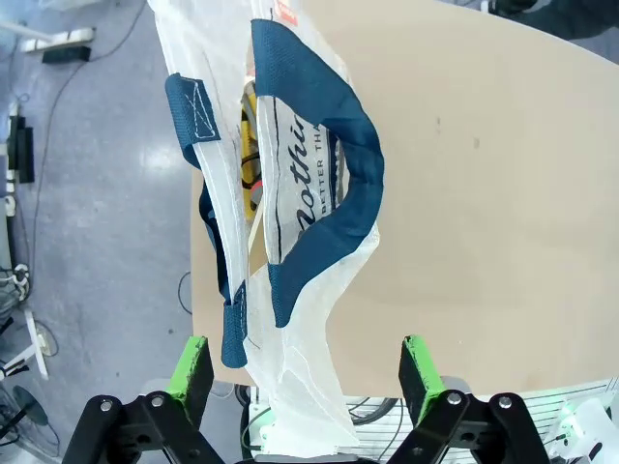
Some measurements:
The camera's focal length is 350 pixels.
<question>What is the distance between the camera and pixel <165, 155>? [inches]</question>
<answer>51.0 inches.</answer>
<question>is pixel <535, 56> behind pixel <113, 350> depth-wise
Answer yes or no.</question>
<answer>No.</answer>
<question>Which of pixel <370, 339> and pixel <106, 21> is at the greater distance from the camera?</question>
<answer>Pixel <106, 21>.</answer>
